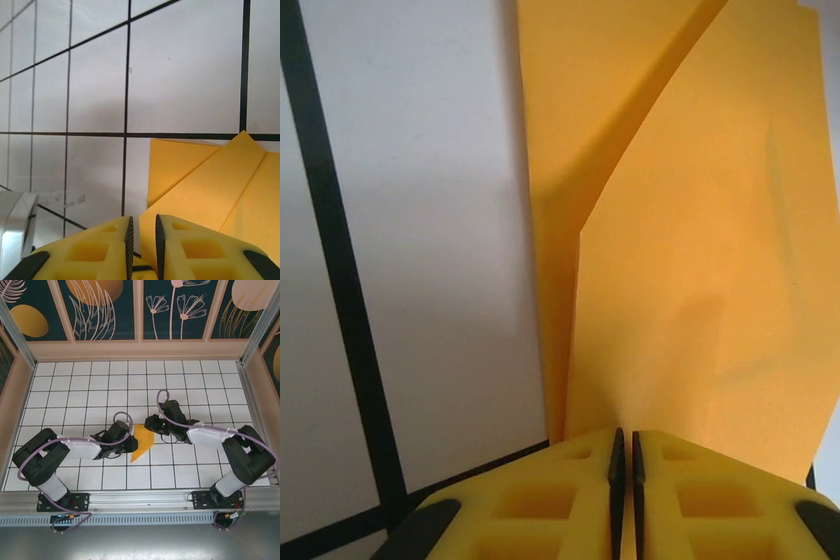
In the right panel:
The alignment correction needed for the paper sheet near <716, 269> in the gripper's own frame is 2 cm to the right and 3 cm up.
